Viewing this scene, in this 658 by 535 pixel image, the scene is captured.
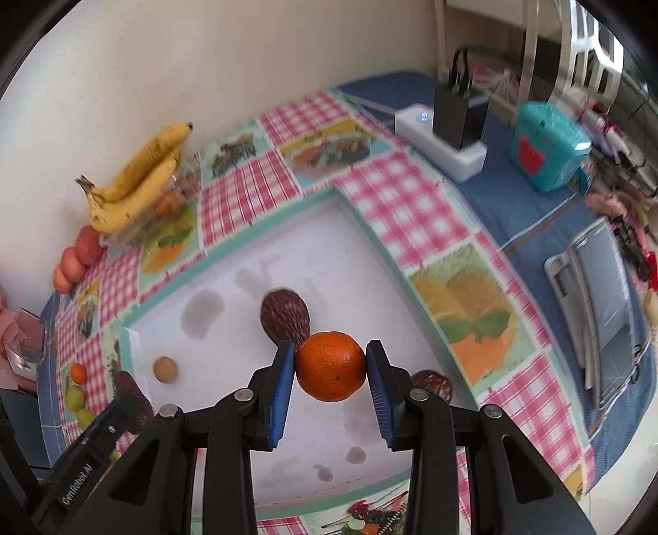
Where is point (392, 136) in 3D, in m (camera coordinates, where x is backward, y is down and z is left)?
(-0.261, -0.177, -0.078)

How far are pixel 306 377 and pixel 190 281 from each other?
0.591ft

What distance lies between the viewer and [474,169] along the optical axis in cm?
21.8

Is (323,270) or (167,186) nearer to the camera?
(323,270)

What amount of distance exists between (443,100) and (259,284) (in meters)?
0.246

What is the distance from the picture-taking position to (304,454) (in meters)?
0.162

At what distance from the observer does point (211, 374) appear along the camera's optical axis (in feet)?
0.661

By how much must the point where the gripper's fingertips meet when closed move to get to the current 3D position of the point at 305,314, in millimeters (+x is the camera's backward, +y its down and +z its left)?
(-55, -14, 17)

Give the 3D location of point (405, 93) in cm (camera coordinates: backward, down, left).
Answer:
(-30.9, -30.6, -12.5)

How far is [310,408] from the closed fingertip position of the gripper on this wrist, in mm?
76

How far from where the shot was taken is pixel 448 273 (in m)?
0.193

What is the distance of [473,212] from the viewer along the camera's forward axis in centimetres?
20.5

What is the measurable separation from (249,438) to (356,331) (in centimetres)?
13.5

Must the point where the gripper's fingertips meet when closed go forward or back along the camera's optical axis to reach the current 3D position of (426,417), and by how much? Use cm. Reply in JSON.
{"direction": "back", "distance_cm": 6.5}

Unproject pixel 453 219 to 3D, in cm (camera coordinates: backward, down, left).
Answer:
(-20.8, -5.9, -11.6)

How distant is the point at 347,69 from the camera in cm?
33.2

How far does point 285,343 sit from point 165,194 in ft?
0.924

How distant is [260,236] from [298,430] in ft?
0.559

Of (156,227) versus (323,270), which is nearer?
(323,270)

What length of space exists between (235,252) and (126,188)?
0.236 m

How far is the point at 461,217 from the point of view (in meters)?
0.206

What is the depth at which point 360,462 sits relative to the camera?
0.152 m

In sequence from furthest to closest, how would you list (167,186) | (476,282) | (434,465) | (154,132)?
1. (154,132)
2. (167,186)
3. (476,282)
4. (434,465)

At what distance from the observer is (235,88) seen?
0.993 feet

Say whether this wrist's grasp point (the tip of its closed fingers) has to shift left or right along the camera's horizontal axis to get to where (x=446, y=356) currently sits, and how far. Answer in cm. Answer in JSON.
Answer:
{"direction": "right", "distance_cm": 7.8}

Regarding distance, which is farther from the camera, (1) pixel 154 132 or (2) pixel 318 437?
(1) pixel 154 132

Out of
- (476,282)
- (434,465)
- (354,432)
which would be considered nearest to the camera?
(434,465)
